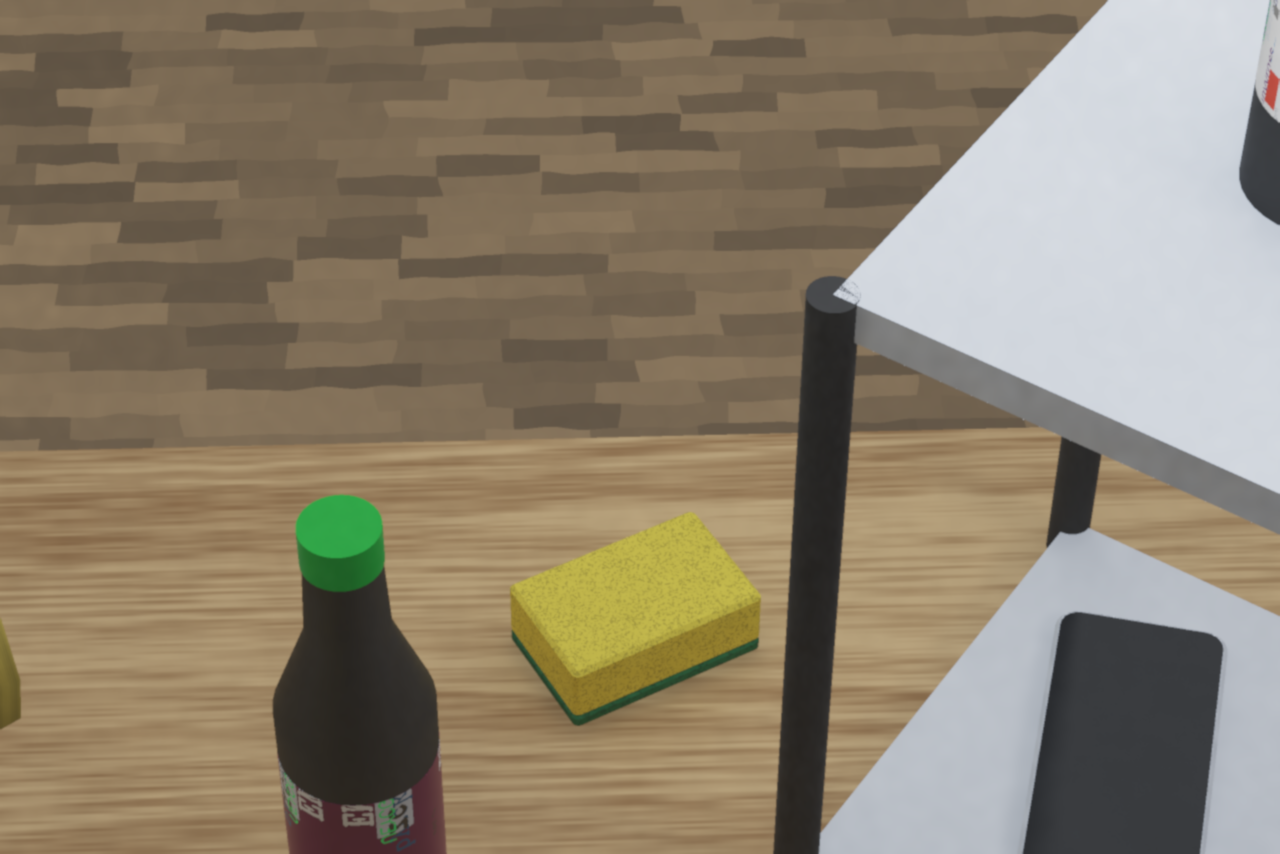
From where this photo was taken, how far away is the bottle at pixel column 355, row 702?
1.11 m
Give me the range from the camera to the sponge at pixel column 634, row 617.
1.31 m
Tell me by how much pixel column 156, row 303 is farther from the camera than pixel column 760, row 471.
1.44 m
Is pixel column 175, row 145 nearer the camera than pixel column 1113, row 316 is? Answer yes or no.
no
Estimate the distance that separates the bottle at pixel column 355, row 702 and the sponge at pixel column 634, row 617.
0.22 m
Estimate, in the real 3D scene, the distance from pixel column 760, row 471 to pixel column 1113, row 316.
0.42 m
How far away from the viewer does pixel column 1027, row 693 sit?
1.31 m
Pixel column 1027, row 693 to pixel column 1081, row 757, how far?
0.05 m
